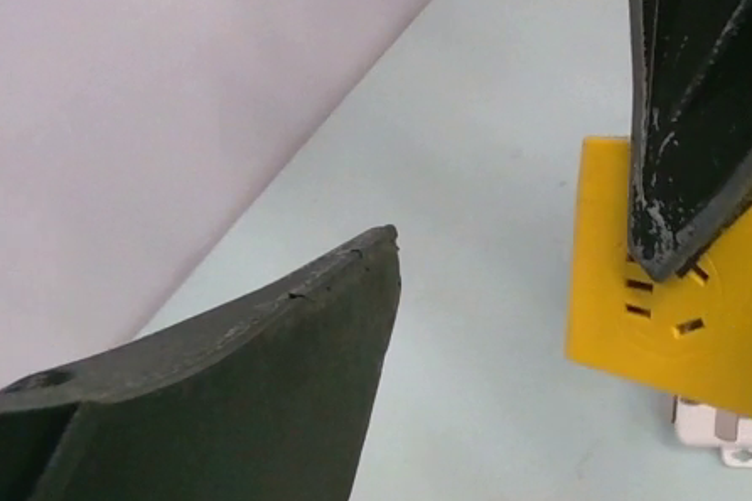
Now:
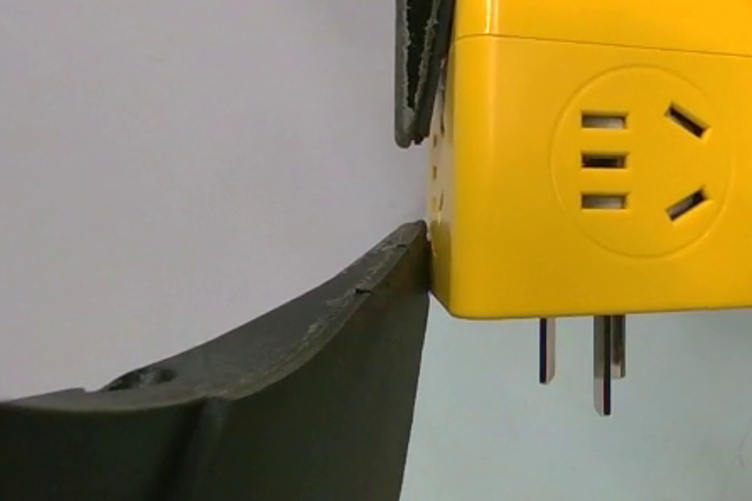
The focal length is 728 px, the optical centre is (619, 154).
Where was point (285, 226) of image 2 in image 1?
[132, 157]
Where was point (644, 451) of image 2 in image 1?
[487, 454]
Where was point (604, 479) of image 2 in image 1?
[441, 474]
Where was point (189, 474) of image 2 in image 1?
on the gripper
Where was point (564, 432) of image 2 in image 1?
[404, 424]
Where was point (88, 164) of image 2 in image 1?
out of view
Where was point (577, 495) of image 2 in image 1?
[409, 485]
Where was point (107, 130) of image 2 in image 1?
out of view
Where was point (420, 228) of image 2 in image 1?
on the gripper
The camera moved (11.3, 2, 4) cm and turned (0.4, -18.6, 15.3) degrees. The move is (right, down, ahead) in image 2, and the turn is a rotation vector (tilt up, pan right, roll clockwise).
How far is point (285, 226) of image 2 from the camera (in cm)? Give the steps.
Same point in image 1: (132, 157)
Lens distortion: small
Without the rotation = (132, 157) rotated by (-0.4, 18.6, -15.3) degrees = (434, 243)
Shift in x = 434 − 285 = 149 px
Pixels from centre = 434 − 619 = -185 px
Depth = (focal length × move right − pixels from centre × move ahead) ÷ shift = (728 × 11.3 − (-185) × 4) ÷ 149 = (8226.4 − (-740)) ÷ 149 = 8966.4 ÷ 149 = 60.2 cm
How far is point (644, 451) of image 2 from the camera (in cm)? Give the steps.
Same point in image 1: (487, 454)
Lens distortion: small
Without the rotation = (487, 454) rotated by (-0.4, 18.6, -15.3) degrees = (809, 456)
Shift in x = 809 − 644 = 165 px
Pixels from centre = 809 − 619 = 190 px
Depth = (focal length × move right − pixels from centre × move ahead) ÷ shift = (728 × 11.3 − 190 × 4) ÷ 165 = (8226.4 − 760) ÷ 165 = 7466.4 ÷ 165 = 45.3 cm
